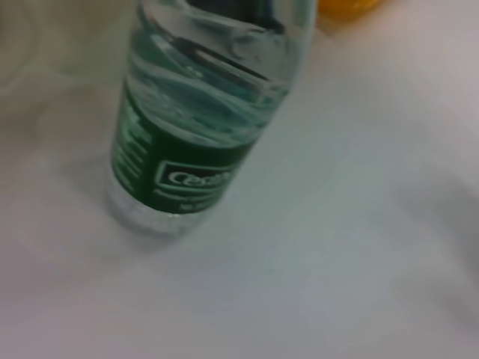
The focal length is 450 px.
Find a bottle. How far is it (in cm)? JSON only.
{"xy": [213, 63], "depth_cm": 14.2}
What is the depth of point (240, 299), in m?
0.228
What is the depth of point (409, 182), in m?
0.314
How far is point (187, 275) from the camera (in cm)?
22.5
